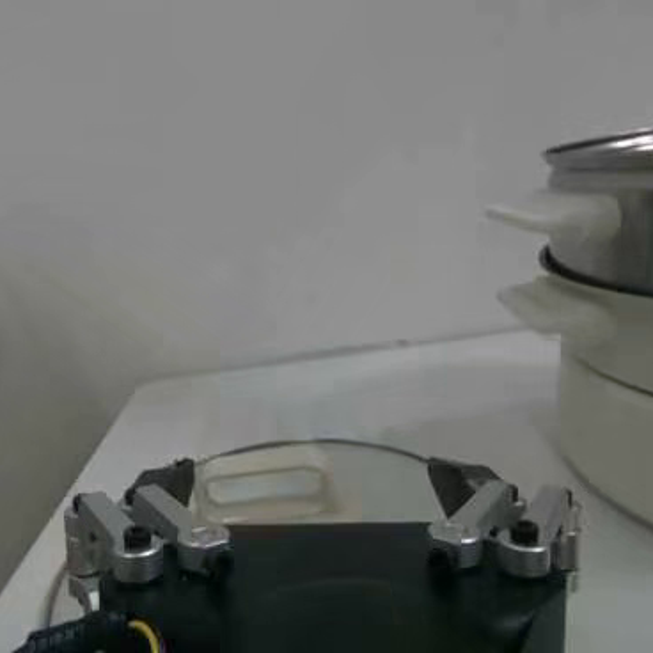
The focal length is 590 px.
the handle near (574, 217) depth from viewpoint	12.2 in
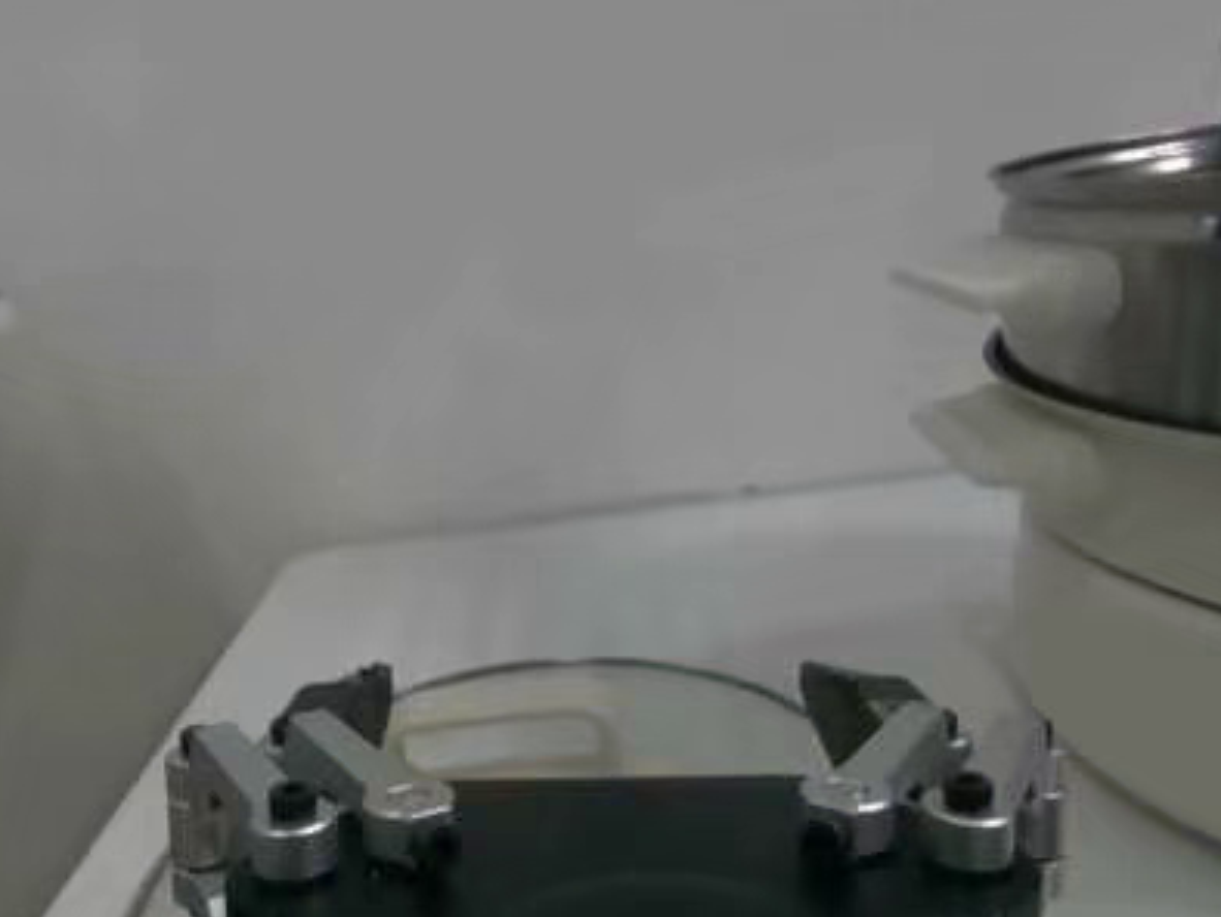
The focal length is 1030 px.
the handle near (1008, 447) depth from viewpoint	13.5 in
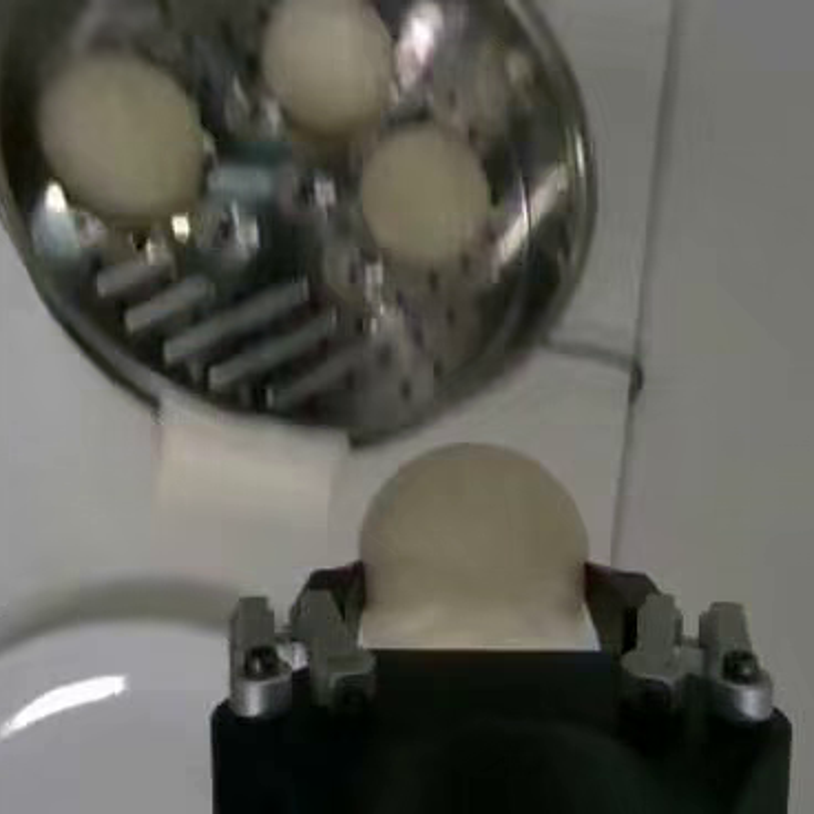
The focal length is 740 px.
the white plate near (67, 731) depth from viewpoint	17.5 in
